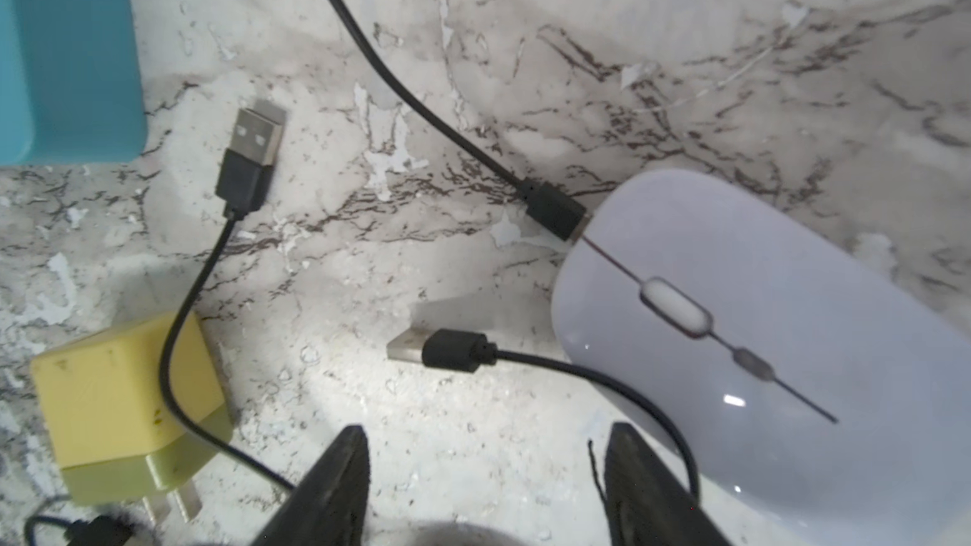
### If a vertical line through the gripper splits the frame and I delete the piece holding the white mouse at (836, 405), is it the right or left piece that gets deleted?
right

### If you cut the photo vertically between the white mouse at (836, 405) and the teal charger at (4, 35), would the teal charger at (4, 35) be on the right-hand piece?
no

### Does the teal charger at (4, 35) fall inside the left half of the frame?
yes

